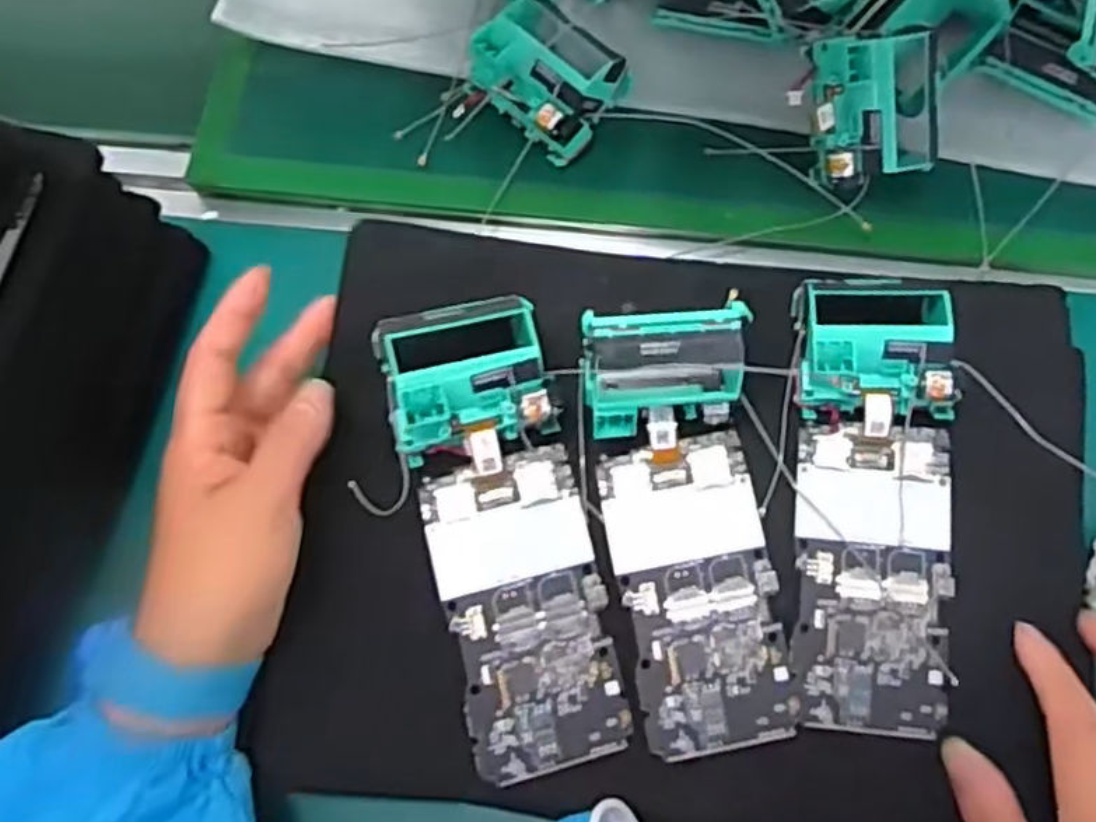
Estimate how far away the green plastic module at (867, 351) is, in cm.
39.7
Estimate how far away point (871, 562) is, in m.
0.381
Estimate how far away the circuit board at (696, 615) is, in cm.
38.1
